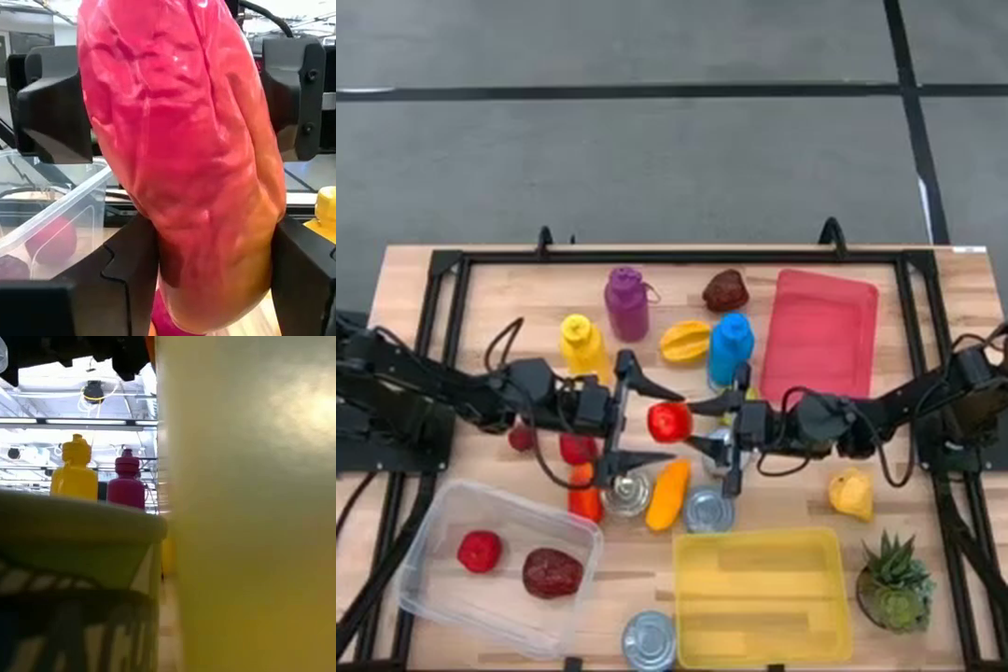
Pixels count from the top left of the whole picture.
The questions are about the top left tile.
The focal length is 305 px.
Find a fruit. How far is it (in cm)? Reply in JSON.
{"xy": [208, 271], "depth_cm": 8.6}
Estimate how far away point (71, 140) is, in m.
0.135
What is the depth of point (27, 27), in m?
4.297
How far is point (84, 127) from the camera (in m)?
0.148
